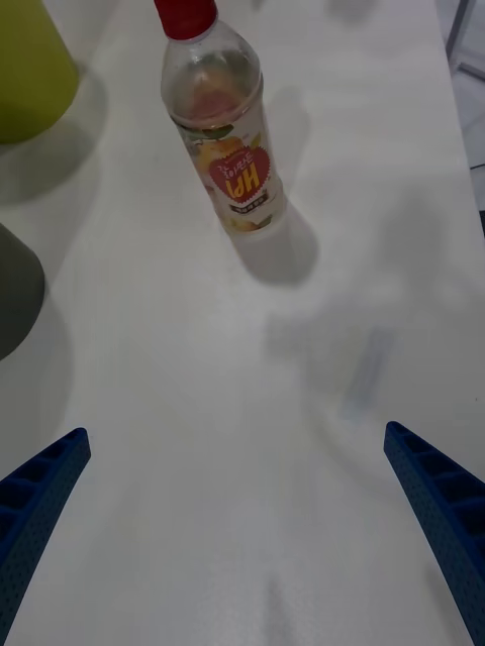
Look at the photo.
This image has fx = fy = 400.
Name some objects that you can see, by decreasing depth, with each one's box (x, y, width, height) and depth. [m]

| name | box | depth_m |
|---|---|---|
| yellow-green cup | [0, 0, 79, 143] | 0.447 |
| plastic bottle | [155, 0, 128, 234] | 0.235 |

